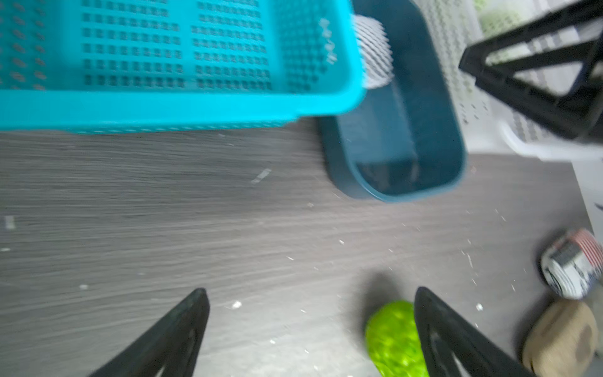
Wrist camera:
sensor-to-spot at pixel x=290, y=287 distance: 21 cm
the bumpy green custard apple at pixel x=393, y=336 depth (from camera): 19 cm
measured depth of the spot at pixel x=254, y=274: 20 cm
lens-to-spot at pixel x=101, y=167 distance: 18 cm
